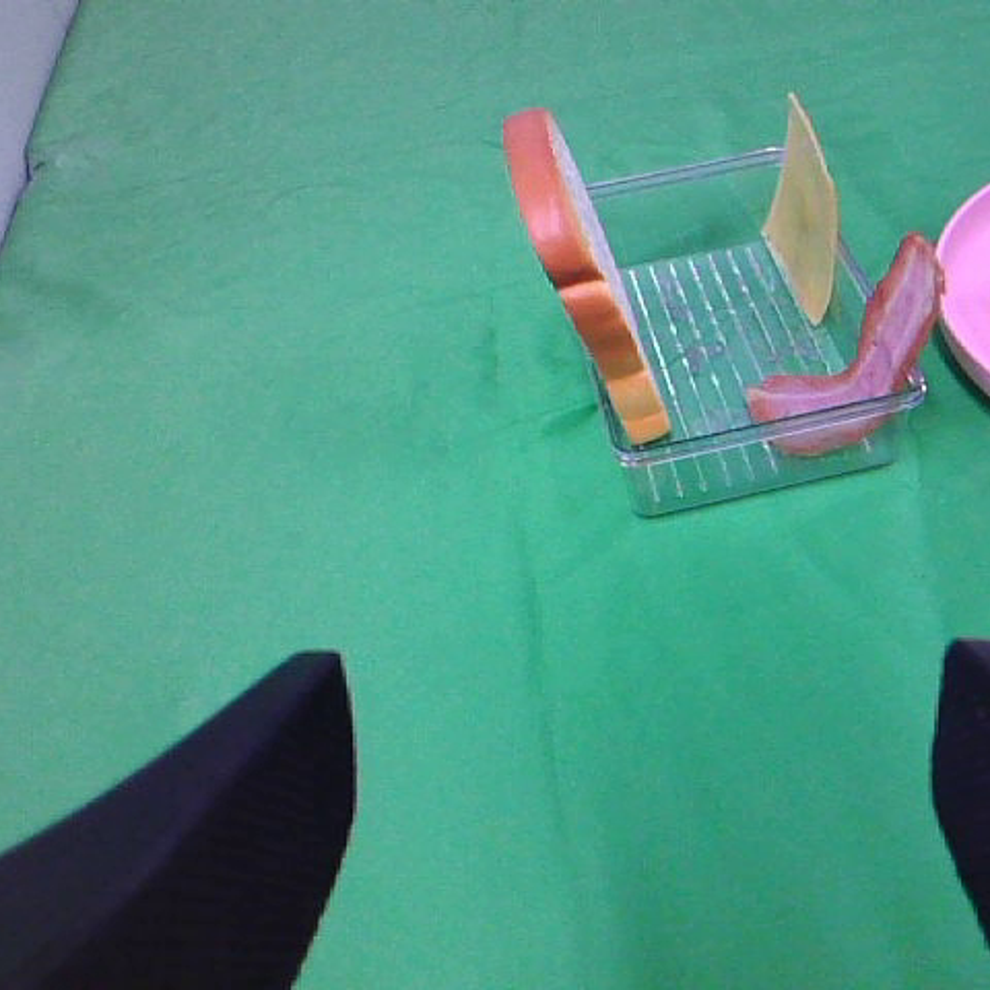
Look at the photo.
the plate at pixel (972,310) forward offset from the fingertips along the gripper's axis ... 39cm.
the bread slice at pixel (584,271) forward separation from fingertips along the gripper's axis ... 29cm.
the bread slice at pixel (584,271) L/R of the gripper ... Left.
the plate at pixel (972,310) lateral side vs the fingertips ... Right.
